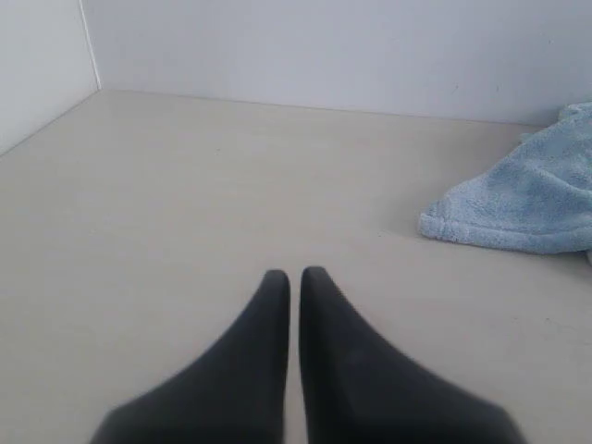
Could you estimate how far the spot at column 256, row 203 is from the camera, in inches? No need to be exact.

Approx. 19 inches

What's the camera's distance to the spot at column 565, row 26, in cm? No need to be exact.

Approx. 56 centimeters

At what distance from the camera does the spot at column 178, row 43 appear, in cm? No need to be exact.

Approx. 68 centimeters

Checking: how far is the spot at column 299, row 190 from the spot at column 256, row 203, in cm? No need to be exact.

Approx. 5 centimeters

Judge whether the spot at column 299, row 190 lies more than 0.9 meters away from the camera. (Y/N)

N

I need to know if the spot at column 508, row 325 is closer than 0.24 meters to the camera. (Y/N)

N

